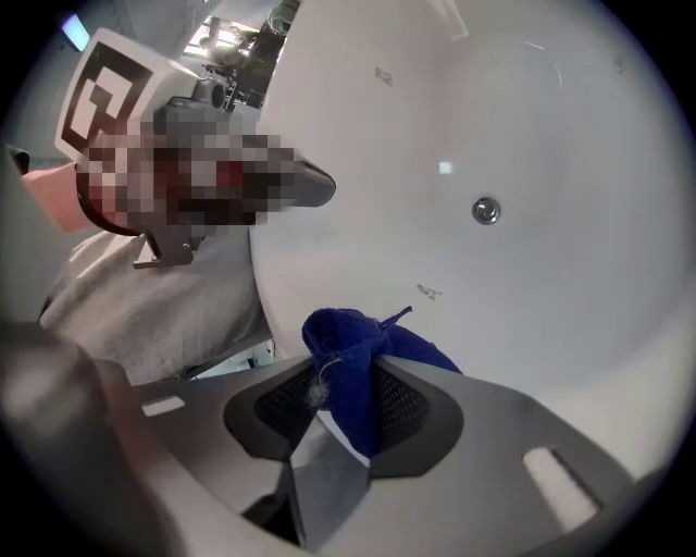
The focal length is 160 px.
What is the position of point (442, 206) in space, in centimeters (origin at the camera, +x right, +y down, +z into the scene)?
(24.6, -18.2, 37.7)

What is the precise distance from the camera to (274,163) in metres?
0.084

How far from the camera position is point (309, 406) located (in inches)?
3.41

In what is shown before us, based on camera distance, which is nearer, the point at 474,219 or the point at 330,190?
the point at 330,190

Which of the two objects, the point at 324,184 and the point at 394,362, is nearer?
the point at 394,362

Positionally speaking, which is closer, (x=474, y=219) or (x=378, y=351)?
(x=378, y=351)

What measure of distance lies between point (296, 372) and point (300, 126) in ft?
1.296

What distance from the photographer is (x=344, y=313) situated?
4.12 inches

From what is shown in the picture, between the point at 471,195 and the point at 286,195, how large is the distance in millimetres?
461

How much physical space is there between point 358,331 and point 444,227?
15.25 inches

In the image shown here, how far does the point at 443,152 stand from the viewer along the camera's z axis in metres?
0.362

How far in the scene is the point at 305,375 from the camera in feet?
0.266

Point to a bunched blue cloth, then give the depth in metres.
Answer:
(345, 331), 0.100 metres

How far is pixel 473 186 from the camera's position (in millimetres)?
334

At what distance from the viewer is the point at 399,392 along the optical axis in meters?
0.067

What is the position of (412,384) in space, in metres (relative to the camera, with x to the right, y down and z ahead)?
(0.029, 0.049, 0.062)

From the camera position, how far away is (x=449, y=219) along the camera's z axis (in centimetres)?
37.2

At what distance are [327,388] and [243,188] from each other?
0.436ft
